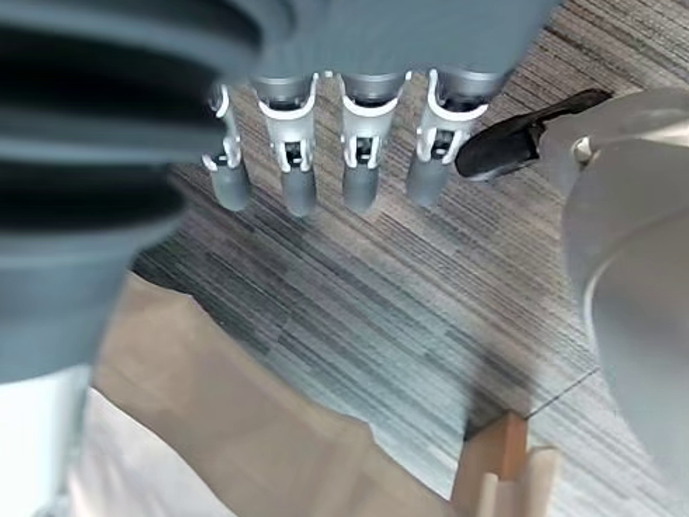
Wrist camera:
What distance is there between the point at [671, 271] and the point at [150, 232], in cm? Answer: approx 21 cm
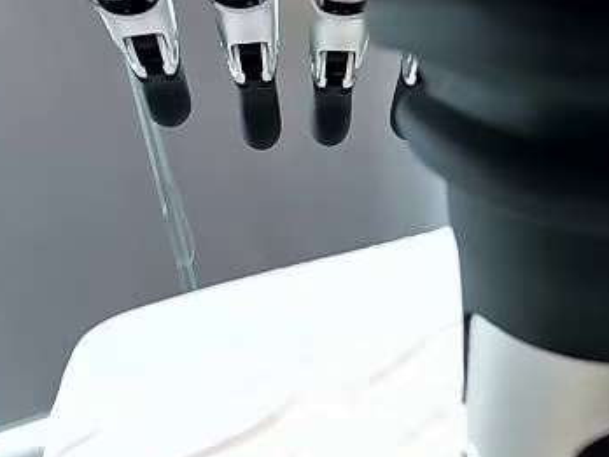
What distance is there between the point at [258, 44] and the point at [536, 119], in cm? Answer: approx 12 cm
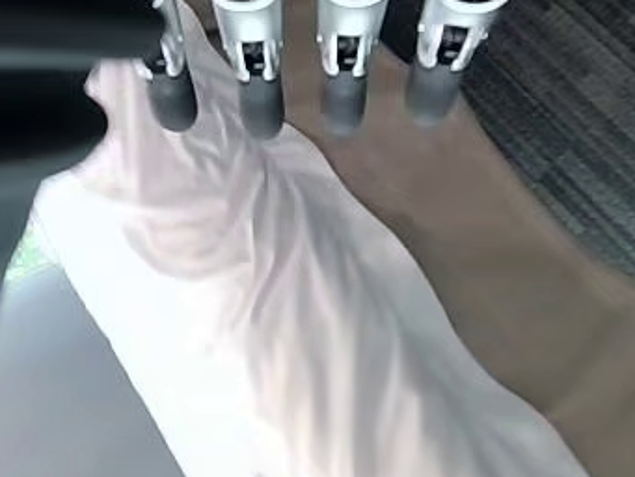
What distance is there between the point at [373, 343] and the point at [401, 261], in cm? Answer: approx 10 cm
